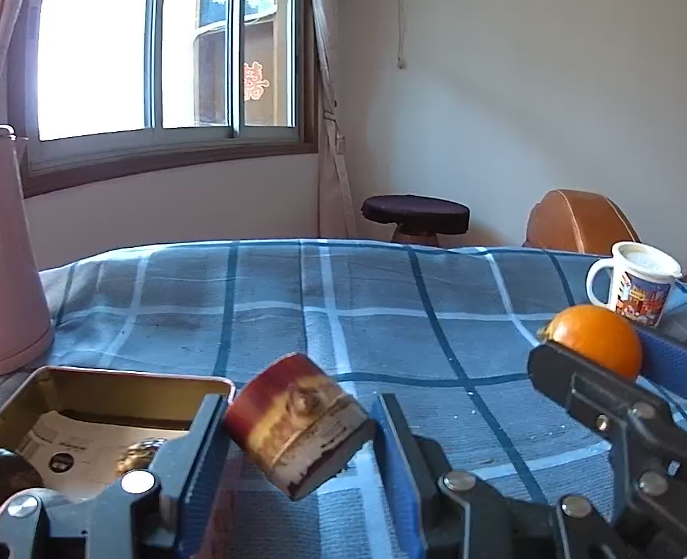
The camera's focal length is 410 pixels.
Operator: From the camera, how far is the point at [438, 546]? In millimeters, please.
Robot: around 63 mm
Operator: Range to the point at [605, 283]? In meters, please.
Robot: around 0.457 m
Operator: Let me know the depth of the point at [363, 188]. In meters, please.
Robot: around 2.654 m
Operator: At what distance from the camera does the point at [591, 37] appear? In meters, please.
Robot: around 1.788 m
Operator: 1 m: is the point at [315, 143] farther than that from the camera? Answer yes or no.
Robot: yes
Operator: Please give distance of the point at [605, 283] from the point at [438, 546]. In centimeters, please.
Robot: around 51.9 cm
